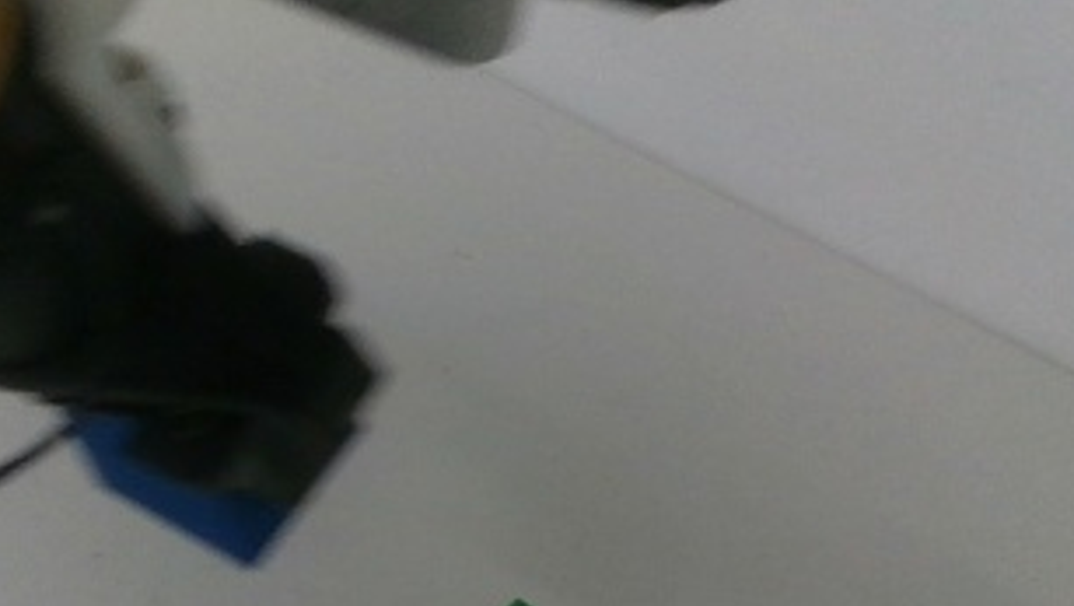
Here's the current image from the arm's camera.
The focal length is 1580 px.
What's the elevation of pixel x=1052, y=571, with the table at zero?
Measured up from the table, pixel x=1052, y=571 is at 0.0 cm.
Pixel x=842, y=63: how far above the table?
Relative to the table, the height of pixel x=842, y=63 is 8.1 cm.
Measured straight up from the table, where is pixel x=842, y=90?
Pixel x=842, y=90 is 7.0 cm above the table.
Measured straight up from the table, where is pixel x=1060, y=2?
Pixel x=1060, y=2 is 14.1 cm above the table.
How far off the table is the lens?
The lens's height over the table is 46.1 cm.
